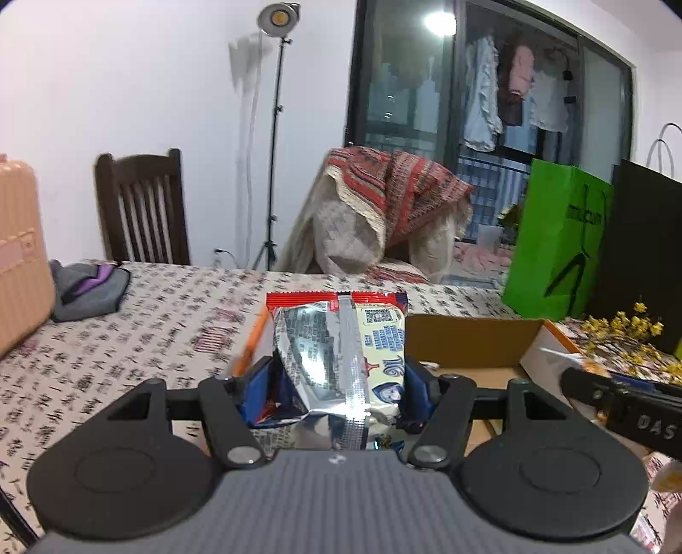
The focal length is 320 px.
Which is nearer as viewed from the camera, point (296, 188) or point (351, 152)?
point (351, 152)

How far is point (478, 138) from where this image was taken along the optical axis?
2.120 m

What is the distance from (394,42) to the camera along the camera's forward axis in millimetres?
1511

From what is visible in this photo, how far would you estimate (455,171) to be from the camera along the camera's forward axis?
1810 millimetres

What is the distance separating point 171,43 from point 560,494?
121.4 cm

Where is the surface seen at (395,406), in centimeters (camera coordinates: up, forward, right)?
(-4.8, 11.8, 2.3)

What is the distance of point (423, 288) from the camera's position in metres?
0.560

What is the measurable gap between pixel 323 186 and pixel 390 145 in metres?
1.003

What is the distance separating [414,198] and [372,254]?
0.768 ft

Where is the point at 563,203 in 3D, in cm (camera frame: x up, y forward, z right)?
(12.3, 38.8, 34.6)

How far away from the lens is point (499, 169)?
10.241ft

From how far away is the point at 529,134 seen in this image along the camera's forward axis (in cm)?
296.4

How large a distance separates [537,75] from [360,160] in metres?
2.395

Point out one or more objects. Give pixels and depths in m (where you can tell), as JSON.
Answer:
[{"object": "pink suitcase", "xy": [21, 264]}, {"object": "open cardboard box", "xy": [468, 341], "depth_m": 0.335}]

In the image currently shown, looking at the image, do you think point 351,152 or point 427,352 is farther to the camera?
point 351,152

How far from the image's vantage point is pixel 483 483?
1.83 inches

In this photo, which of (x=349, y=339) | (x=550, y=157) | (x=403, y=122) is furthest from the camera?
(x=550, y=157)

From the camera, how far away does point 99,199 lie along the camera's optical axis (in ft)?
1.928
